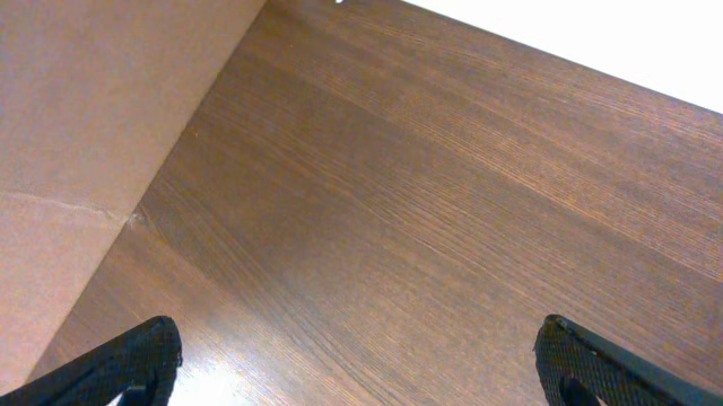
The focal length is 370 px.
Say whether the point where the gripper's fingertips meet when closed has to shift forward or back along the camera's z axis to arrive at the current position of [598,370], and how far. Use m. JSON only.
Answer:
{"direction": "back", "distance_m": 0.023}

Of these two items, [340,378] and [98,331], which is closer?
[340,378]

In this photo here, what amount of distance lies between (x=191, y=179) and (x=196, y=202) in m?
0.034

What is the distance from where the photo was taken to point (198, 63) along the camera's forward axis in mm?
487

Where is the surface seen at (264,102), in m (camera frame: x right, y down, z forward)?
(-0.131, -0.137, 0.492)

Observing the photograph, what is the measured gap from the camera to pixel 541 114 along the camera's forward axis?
0.395 meters

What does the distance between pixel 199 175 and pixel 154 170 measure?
0.240ft

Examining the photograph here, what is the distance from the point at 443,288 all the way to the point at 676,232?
22.2 centimetres

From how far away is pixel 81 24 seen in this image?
0.359 metres

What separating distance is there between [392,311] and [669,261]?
0.266 meters

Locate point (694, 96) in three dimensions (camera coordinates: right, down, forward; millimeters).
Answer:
(325, -106, 356)

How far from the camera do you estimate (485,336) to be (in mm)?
364

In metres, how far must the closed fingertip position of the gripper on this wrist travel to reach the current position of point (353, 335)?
0.321

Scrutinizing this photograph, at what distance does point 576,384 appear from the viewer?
8.0 centimetres

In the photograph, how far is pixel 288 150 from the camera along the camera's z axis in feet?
1.531

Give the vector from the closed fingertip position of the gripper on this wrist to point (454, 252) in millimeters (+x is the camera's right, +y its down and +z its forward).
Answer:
(98, 17, 292)

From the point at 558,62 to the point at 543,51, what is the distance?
0.021m

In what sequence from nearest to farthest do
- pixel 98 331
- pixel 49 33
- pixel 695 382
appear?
pixel 695 382 → pixel 49 33 → pixel 98 331

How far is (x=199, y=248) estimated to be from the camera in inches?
18.55

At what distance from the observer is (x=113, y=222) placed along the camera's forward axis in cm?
49.9

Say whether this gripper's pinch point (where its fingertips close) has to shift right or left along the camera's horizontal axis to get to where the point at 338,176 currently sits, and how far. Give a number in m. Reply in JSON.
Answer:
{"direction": "left", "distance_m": 0.028}

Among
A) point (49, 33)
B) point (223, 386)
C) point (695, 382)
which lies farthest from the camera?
point (223, 386)

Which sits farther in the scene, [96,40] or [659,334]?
[96,40]

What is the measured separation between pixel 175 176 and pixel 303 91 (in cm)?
21.2

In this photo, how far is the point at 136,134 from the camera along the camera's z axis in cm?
46.3

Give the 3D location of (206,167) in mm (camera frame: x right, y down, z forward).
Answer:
(-211, -50, 494)
